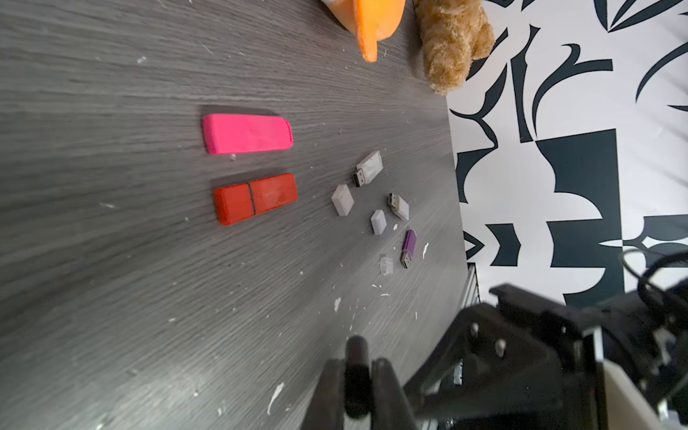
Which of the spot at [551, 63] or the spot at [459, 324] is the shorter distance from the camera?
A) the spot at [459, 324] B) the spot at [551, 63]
A) the spot at [459, 324]
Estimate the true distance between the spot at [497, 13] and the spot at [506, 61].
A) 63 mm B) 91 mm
B) 91 mm
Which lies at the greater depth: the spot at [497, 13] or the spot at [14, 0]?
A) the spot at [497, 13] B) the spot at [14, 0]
A) the spot at [497, 13]
